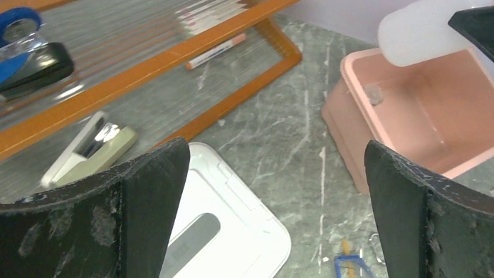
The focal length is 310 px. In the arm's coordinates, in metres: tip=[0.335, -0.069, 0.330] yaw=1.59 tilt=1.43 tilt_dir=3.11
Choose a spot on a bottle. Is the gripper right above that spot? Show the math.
Bottle: at (418, 38)
Where the gripper would land: (202, 234)
Offset right in the picture ≈ 0.147 m
Offset up in the picture ≈ 0.147 m
Picture right, in the arm's axes = (cos(yaw), sin(yaw)) = (cos(1.59), sin(1.59)) = (-0.019, 1.000)
Picture up, in the arm's axes = (-sin(yaw), cos(yaw)) = (-1.000, -0.019)
Move = offset right × picture right + offset up × picture up = 0.147 × (-0.019, 1.000) + 0.147 × (-1.000, -0.019) = (-0.150, 0.144) m
Target = tip + move = (0.335, -0.069) + (-0.150, 0.144) = (0.185, 0.075) m
Distance to move = √((-0.150)² + 0.144²) = 0.208 m
Lined up (within 0.02 m)? 0.208 ≥ 0.02, so no
